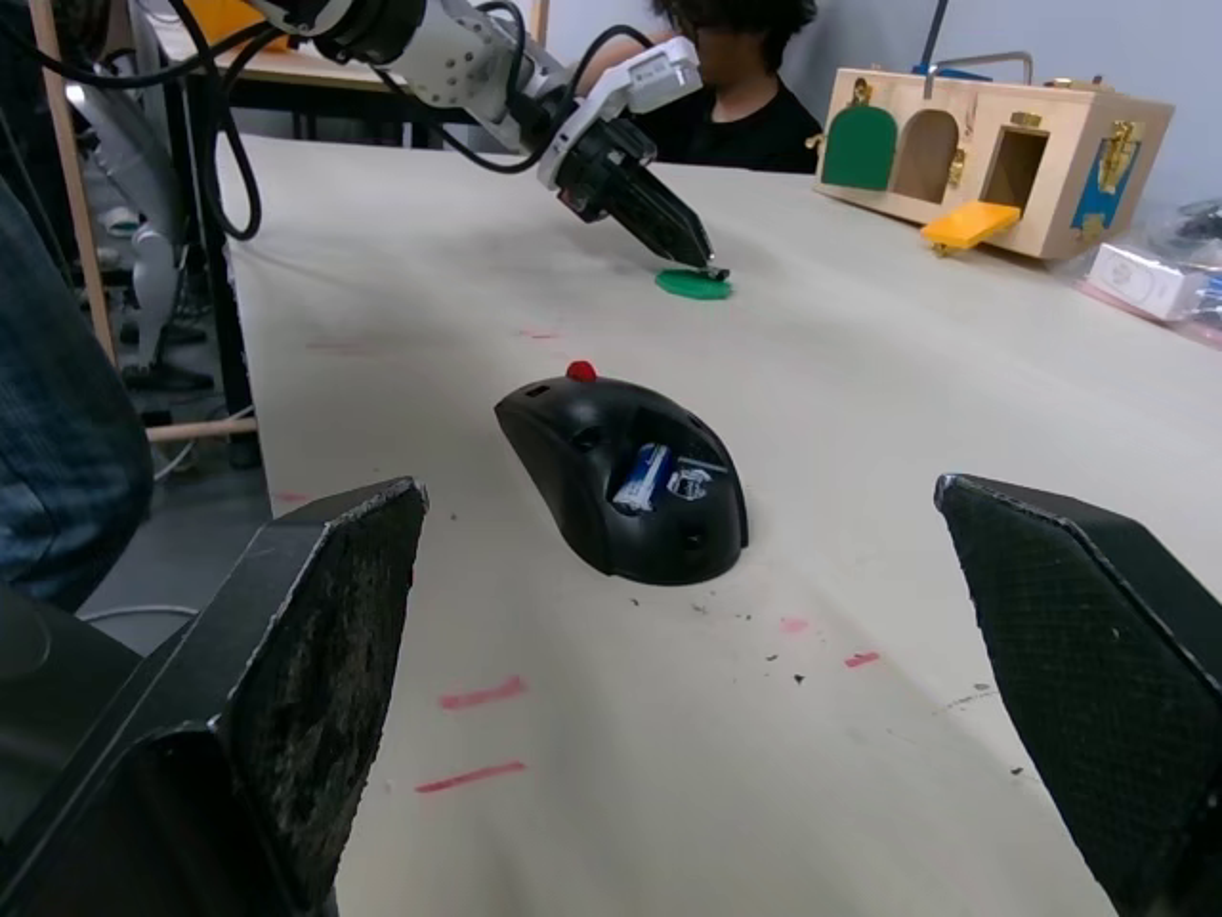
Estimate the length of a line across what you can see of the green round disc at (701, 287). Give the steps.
Actual size ~ 4.7 cm
Endpoints: (657, 276), (729, 294)
Size in the image = sqrt((729 - 657)**2 + (294 - 276)**2) = 74 px
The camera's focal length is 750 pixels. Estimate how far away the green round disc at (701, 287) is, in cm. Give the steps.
Depth = focal length * actual size / size in the image = 750 * 4.7 / 74 = 47.6 cm
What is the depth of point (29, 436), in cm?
56.4
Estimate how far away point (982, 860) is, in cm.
14.5
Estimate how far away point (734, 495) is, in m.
0.231
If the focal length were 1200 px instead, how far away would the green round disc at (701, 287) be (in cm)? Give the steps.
Depth = focal length * actual size / size in the image = 1200 * 4.7 / 74 = 76.2 cm
